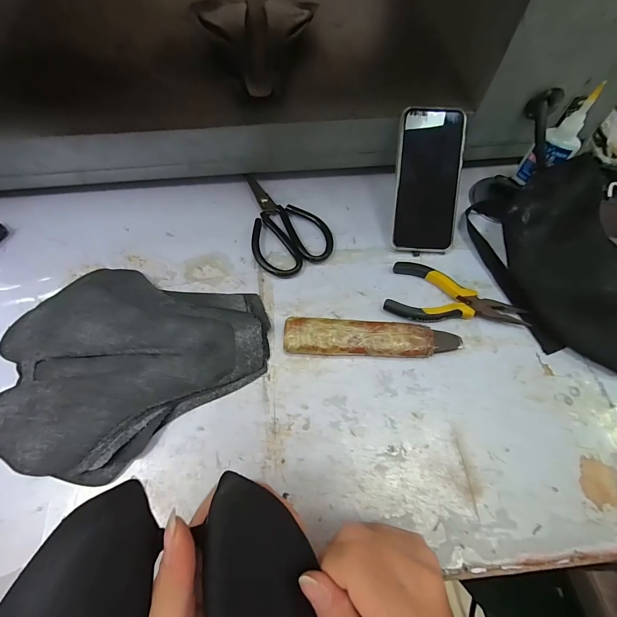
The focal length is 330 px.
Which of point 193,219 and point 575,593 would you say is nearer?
point 193,219

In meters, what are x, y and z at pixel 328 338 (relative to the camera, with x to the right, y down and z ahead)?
(0.021, 0.032, 0.354)

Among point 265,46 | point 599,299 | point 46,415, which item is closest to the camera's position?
point 46,415

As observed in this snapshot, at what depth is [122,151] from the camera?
1.323ft

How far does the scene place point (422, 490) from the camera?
30.7 centimetres

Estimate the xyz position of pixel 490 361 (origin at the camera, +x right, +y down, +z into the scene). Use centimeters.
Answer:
(19.9, 5.8, 36.2)

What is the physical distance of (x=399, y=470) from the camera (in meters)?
0.312

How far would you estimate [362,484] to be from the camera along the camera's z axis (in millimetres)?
308

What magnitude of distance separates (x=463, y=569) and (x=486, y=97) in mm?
485

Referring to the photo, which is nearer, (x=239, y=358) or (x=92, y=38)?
(x=239, y=358)

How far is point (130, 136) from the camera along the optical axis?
0.390 m

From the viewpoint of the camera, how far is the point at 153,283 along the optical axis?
39.7cm

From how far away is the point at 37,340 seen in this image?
0.354 metres

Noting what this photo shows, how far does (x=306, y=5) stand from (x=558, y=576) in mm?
1362

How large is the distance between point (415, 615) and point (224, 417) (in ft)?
0.723

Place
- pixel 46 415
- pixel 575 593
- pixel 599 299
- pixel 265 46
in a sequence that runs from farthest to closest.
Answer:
pixel 575 593 > pixel 265 46 > pixel 599 299 > pixel 46 415

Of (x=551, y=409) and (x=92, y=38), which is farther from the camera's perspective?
(x=92, y=38)

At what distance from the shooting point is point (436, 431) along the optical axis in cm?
32.8

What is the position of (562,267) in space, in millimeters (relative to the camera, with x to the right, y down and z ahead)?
(273, -44, 356)

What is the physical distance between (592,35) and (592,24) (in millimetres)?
12

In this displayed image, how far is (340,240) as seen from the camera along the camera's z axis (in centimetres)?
43.0

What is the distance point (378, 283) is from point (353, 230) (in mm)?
83

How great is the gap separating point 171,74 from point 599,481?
0.663 meters
